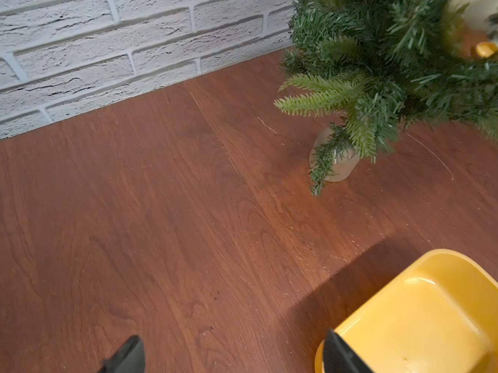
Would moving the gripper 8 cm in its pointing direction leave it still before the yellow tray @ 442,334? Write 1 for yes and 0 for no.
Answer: 1
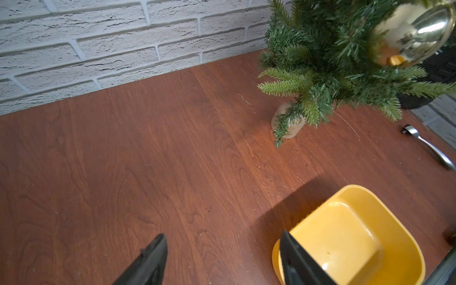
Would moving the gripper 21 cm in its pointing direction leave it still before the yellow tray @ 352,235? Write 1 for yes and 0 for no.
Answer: 0
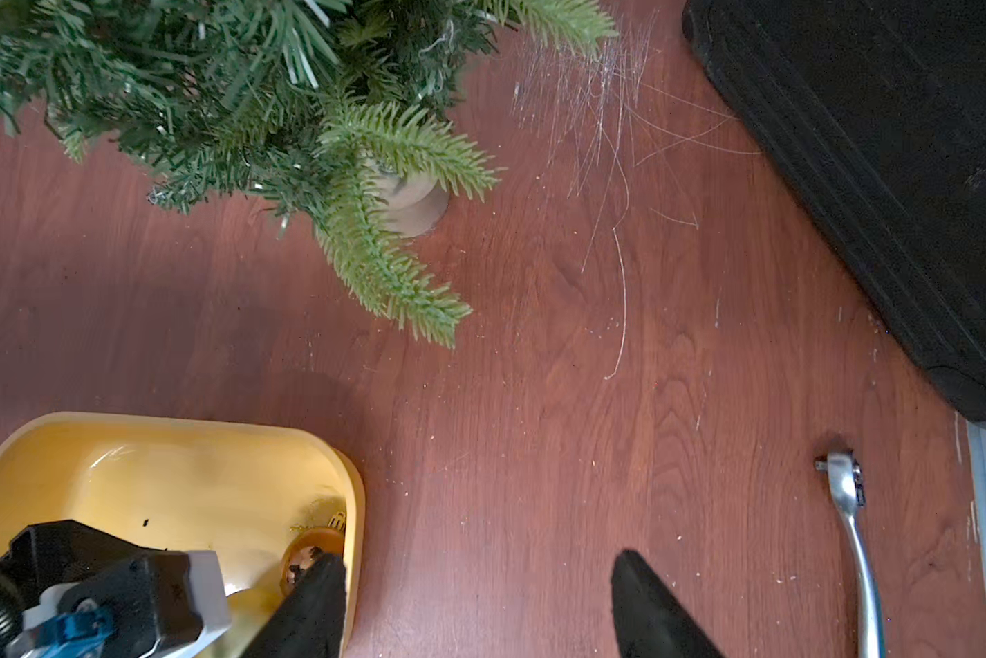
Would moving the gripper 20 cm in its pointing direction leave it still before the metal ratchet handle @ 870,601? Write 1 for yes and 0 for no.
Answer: 0
